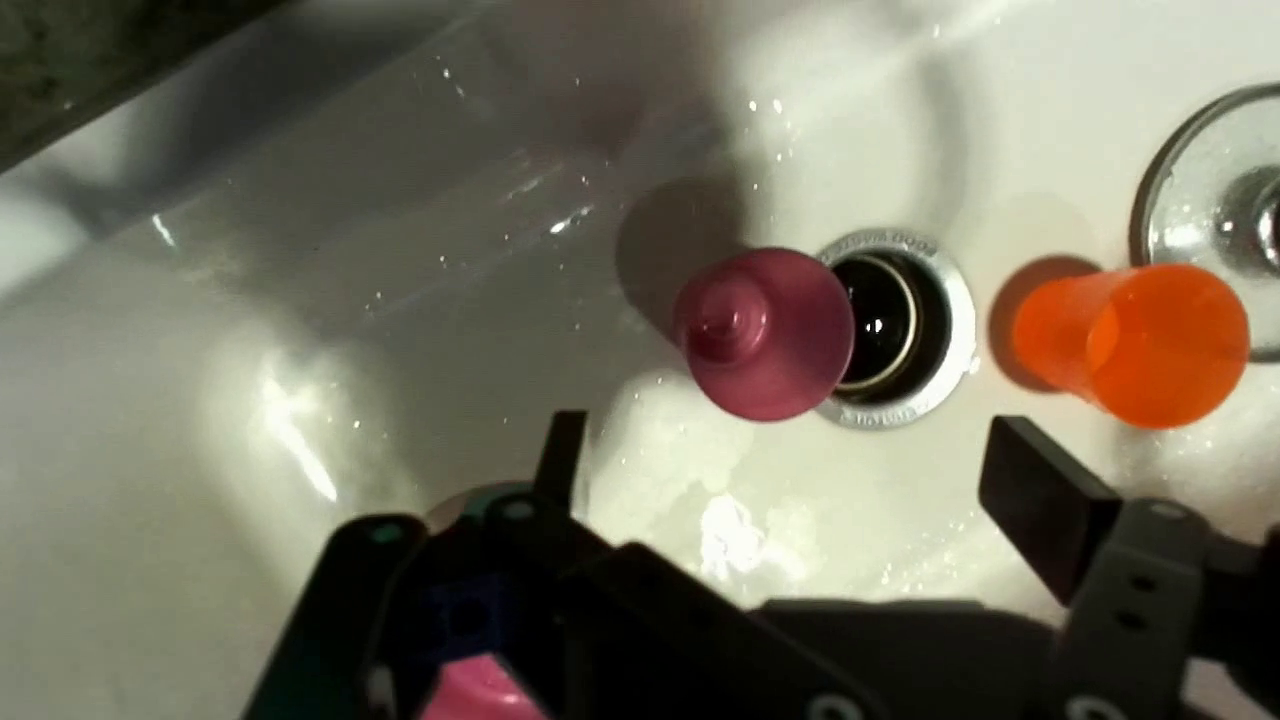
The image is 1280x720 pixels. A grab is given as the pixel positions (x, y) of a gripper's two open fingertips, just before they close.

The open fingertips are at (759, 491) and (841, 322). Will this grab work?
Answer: No

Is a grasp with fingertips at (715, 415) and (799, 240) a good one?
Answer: Yes

